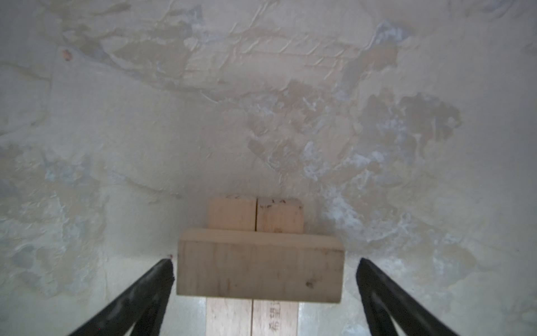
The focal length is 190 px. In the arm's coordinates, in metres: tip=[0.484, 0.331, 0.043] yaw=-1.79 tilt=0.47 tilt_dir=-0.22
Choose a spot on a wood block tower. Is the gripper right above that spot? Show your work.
Wood block tower: pixel (260, 262)
Going straight down, the gripper lands at: (263, 273)
Gap right in the image: about -0.001 m
Gap up in the image: about 0.009 m
Image right, in the arm's axes = (cos(yaw), sin(yaw)) = (cos(-1.79), sin(-1.79)) = (-0.217, -0.976)
Image up, in the arm's axes = (-sin(yaw), cos(yaw)) = (0.976, -0.217)
Move = gap right * image right + gap up * image up = -0.001 * (-0.217, -0.976) + 0.009 * (0.976, -0.217) = (0.009, -0.001) m
Target = tip + move = (0.484, 0.331) + (0.009, -0.001) = (0.493, 0.330) m
Distance to move = sqrt(0.009^2 + (-0.001)^2) = 0.009 m
Lined up (within 0.02 m)? 0.009 < 0.02, so yes
